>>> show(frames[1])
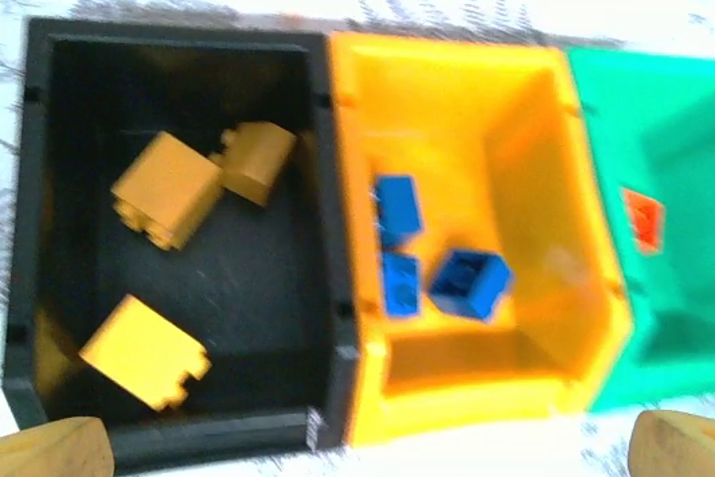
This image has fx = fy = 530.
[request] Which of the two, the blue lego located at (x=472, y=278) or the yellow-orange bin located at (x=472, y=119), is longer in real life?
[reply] The yellow-orange bin.
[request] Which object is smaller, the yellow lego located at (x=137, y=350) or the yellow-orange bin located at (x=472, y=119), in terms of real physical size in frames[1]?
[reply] The yellow lego.
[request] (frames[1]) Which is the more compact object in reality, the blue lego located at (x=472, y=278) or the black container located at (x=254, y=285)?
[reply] The blue lego.
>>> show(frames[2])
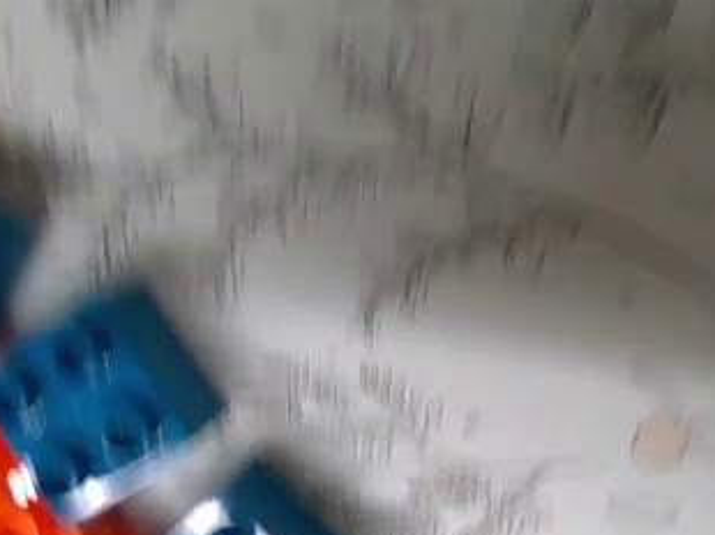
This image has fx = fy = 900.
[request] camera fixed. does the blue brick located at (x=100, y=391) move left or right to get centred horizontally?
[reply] Right.
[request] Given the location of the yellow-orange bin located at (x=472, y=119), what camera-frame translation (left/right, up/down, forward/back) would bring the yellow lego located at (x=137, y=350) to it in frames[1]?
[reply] Right: 6.2 inches, up: 4.6 inches and forward: 3.1 inches.
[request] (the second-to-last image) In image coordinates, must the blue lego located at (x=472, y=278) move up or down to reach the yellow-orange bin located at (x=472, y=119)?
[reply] Up.
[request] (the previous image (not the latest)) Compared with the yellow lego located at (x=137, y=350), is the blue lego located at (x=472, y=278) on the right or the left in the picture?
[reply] Right.
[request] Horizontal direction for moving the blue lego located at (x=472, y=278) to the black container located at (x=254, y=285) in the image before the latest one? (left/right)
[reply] Left.
